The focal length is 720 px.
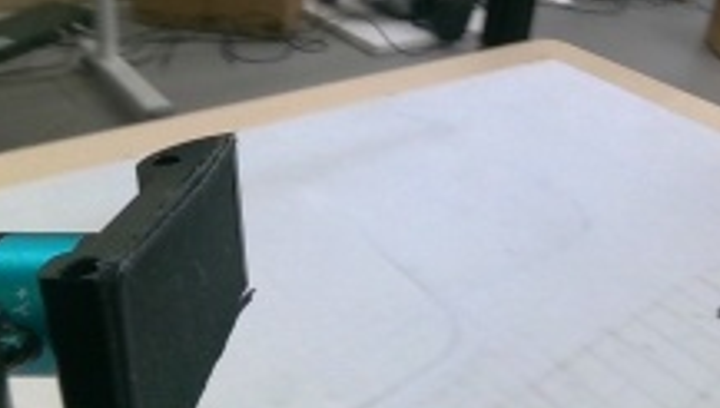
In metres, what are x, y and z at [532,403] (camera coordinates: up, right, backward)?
(-0.082, 0.072, -0.301)

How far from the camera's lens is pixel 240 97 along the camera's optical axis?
202.6 cm

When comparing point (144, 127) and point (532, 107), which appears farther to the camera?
point (532, 107)

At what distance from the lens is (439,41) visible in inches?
98.20

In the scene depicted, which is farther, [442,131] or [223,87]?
[223,87]

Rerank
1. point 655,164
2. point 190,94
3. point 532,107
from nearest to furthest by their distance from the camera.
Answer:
point 655,164 → point 532,107 → point 190,94

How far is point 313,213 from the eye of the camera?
407mm

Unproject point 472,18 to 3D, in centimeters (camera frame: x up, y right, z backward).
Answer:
(66.5, 40.5, -251.1)

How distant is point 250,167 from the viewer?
444 mm

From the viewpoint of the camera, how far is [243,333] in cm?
32.4

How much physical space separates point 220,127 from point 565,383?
30.0cm

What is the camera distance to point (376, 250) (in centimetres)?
38.1

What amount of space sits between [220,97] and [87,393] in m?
2.00

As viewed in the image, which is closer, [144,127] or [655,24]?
[144,127]

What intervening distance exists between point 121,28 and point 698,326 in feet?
7.63

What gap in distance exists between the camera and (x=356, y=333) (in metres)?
0.33

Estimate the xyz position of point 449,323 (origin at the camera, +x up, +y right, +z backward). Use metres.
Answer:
(-0.055, 0.042, -0.338)

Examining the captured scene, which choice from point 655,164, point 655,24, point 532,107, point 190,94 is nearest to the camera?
point 655,164

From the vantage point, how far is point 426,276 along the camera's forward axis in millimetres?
367

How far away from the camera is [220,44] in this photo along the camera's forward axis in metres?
2.35

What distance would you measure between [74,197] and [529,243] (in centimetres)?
24.9

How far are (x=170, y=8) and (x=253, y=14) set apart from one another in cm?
27.1

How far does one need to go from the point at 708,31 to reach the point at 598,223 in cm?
278.9
